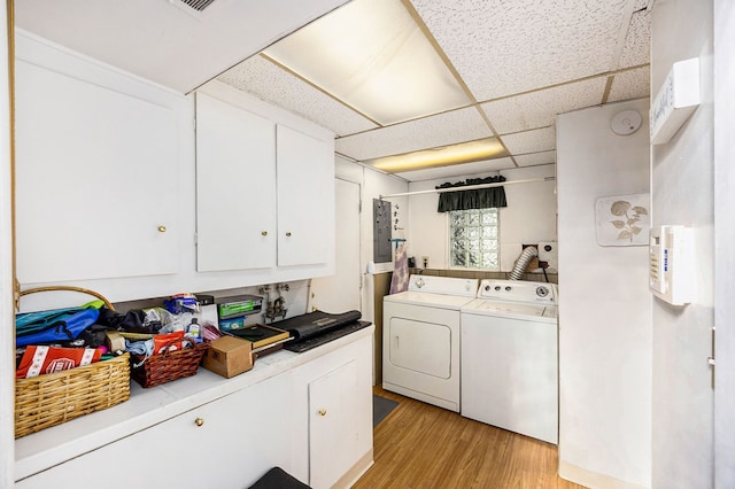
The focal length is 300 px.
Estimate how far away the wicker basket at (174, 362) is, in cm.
119.3
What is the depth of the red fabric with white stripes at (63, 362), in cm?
91.8
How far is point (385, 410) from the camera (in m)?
2.846
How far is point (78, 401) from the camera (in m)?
0.927
